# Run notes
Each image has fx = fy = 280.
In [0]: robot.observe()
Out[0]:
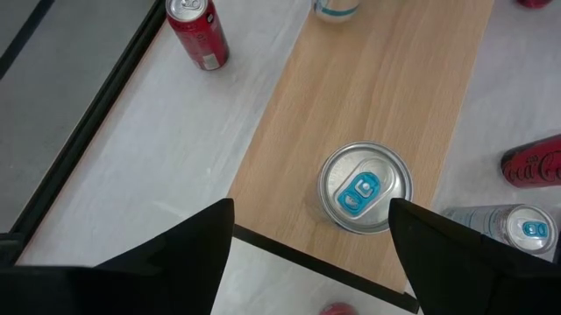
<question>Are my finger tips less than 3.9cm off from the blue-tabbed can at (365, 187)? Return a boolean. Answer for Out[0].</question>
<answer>false</answer>
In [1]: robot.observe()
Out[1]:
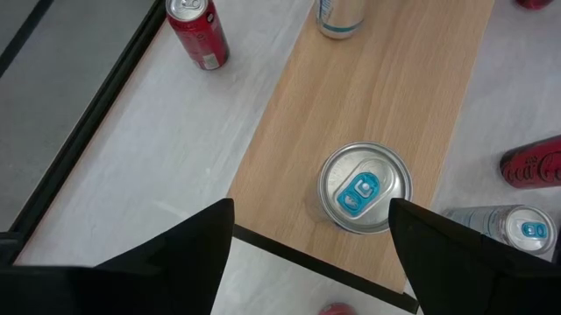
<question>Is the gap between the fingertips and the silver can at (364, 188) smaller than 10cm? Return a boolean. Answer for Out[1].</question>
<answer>true</answer>
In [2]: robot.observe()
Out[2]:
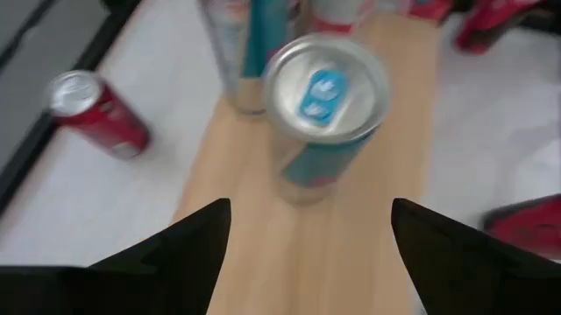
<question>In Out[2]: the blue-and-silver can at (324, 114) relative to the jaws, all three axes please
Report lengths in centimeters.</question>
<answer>right 0.6cm; up 3.5cm; forward 1.2cm</answer>
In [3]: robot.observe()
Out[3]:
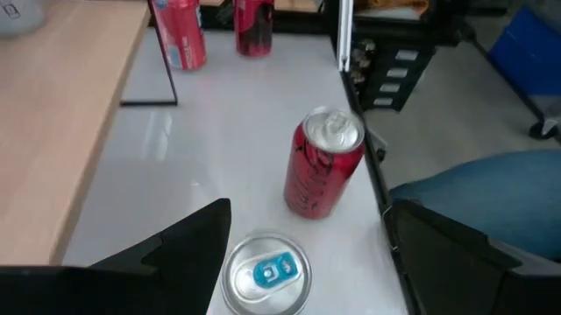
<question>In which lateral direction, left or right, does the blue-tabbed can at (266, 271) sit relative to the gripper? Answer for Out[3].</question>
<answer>left</answer>
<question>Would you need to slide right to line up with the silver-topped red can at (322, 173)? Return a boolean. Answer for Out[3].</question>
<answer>true</answer>
